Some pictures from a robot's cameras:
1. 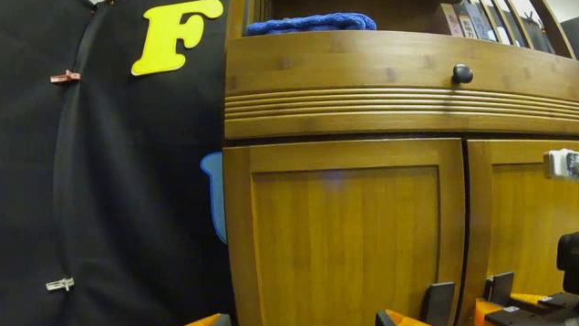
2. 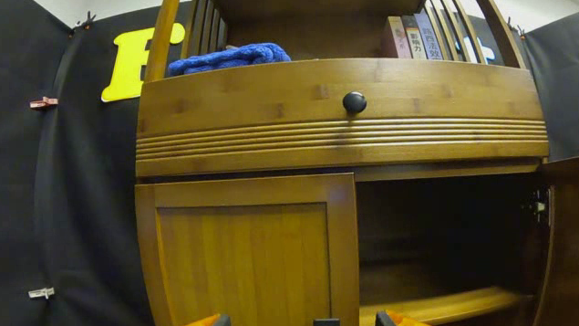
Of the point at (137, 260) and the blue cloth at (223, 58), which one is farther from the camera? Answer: the point at (137, 260)
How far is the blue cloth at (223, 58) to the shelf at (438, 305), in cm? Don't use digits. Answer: fifty centimetres
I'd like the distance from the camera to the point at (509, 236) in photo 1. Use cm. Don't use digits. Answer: twenty-eight centimetres
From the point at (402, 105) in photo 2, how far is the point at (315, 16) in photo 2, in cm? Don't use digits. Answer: sixty centimetres
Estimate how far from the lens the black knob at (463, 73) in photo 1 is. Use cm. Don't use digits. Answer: twenty-eight centimetres
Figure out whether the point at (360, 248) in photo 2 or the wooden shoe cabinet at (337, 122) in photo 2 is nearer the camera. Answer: the wooden shoe cabinet at (337, 122) in photo 2
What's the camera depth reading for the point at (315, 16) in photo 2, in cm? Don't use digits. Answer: seventy-five centimetres
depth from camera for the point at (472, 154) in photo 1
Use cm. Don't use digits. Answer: twenty-nine centimetres
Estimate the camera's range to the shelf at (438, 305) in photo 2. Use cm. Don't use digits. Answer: thirty-two centimetres
